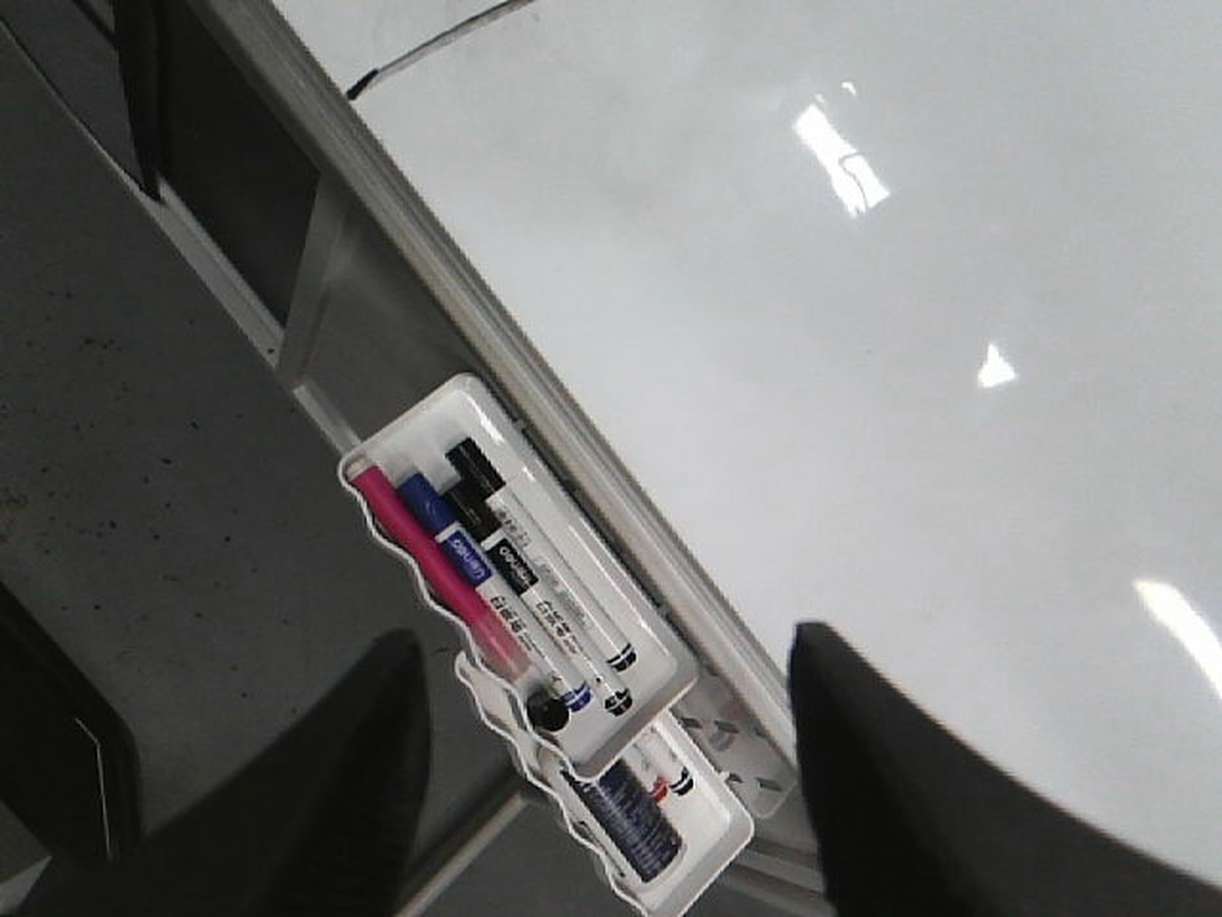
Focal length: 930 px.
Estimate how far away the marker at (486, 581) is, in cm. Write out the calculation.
Physical size ~ 14.2 cm
Edges: (407, 480), (583, 706)
Apparent size = sqrt((583 - 407)**2 + (706 - 480)**2) = 286 px
Depth = focal length * physical size / apparent size = 930 * 14.2 / 286 = 46.2 cm
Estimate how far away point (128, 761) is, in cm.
94.5
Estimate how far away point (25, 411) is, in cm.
102.0
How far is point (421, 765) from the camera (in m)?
0.108
